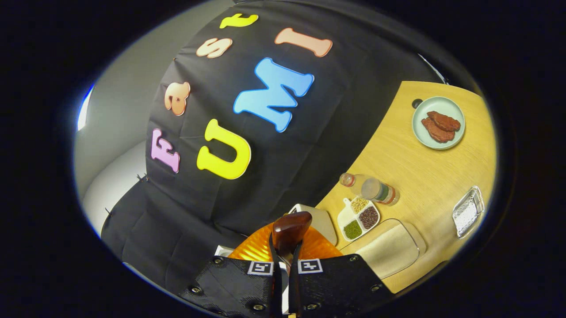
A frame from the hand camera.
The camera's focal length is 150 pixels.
Input: bottle visible? Reply YES or NO.
Output: YES
Input: how far away is the small sectioned dish from the camera in this shot
(Unit: metres) No need to be exact.
Output: 0.40 metres
